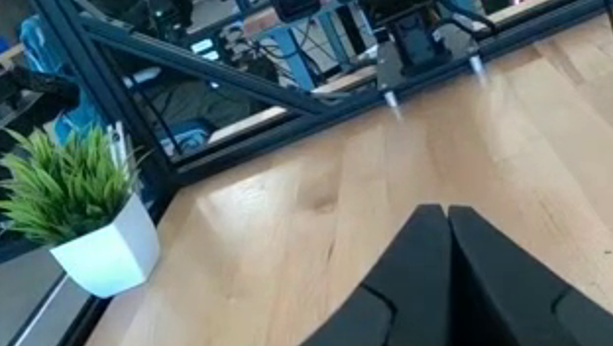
### How far is pixel 183,303 from me, looking through this camera?
About 55.2 centimetres

### Need depth of pixel 240,297 from the camera.
About 51.4 centimetres

### Pixel 388,132 and pixel 558,79: which is further from the camera?
Pixel 388,132

### Pixel 240,297 from pixel 211,331, distance?
About 3.5 centimetres

### Looking at this photo, is pixel 557,79 farther from the camera than pixel 211,331? Yes or no?
Yes

### How far from pixel 557,79 is pixel 183,303?
About 39.5 centimetres

